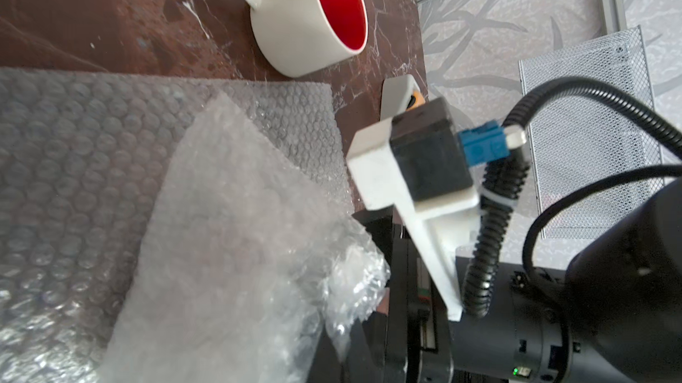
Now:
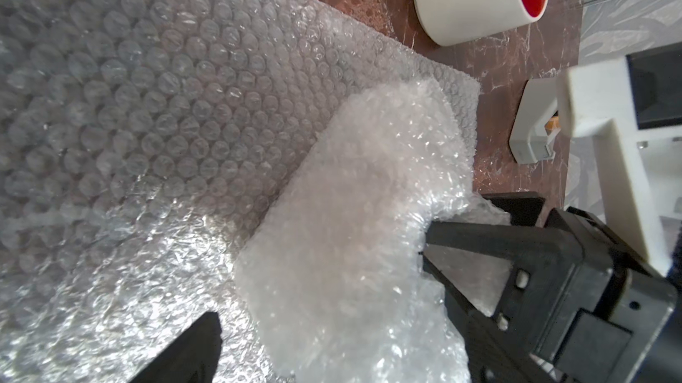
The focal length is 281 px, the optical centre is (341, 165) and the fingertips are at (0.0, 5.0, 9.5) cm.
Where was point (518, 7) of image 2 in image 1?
[341, 47]
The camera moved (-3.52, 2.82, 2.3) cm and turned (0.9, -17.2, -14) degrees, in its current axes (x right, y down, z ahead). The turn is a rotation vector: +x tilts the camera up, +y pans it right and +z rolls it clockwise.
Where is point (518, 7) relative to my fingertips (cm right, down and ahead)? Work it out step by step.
In image 1: (341, 47)
Lens distortion: small
With the camera's turn undone = (341, 47) rotated by (-0.9, 17.2, 14) degrees = (457, 59)
Parallax in x = 457 - 518 = -61 px
Pixels from centre = 457 - 341 = 116 px
Depth = (focal length · move right - pixels from centre · move ahead) / parallax = (281 · (-3.52) - 116 · 2.3) / (-61) = (-989.12 - 266.8) / (-61) = -1255.92 / (-61) = 20.6 cm
Right of the camera ≈ 13.0 cm
Down from the camera ≈ -10.9 cm
From the fingertips = (right, down, depth) - fingertips = (13.0, -10.9, 20.6) - (0.0, 5.0, 9.5) = (13.0, -15.9, 11.1) cm
Would closing now pinch that exact spot? no
